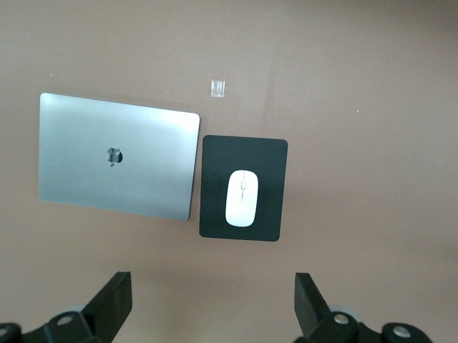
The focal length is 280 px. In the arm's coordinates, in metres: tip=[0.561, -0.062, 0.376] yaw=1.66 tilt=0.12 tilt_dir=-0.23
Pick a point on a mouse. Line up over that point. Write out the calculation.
Mouse: pixel (243, 197)
Spot straight below the gripper: (233, 167)
Gap right in the image ≈ 0.020 m
Gap up in the image ≈ -0.060 m
Image right, in the arm's axes = (cos(yaw), sin(yaw)) = (cos(1.66), sin(1.66)) = (-0.089, 0.996)
Image up, in the arm's axes = (-sin(yaw), cos(yaw)) = (-0.996, -0.089)
Move = gap right × image right + gap up × image up = 0.020 × (-0.089, 0.996) + (-0.060) × (-0.996, -0.089) = (0.058, 0.025) m
Target = tip + move = (0.561, -0.062) + (0.058, 0.025) = (0.619, -0.037) m
Distance to move = √(0.058² + 0.025²) = 0.063 m
Already lined up (within 0.02 m)? 0.063 ≥ 0.02, so no
